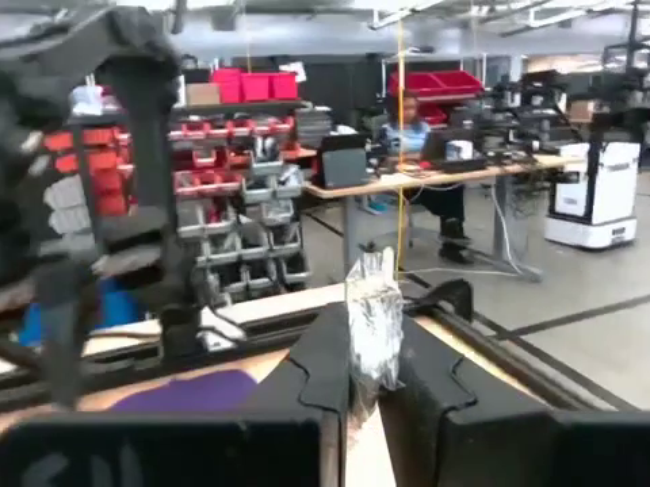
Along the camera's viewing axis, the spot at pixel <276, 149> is 2.17m out.
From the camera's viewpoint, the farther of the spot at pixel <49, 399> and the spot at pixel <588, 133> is the spot at pixel <588, 133>.
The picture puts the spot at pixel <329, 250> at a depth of 3.48m.
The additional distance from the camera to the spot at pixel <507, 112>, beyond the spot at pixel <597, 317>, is 1.44m.
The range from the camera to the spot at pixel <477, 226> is 3.67m.
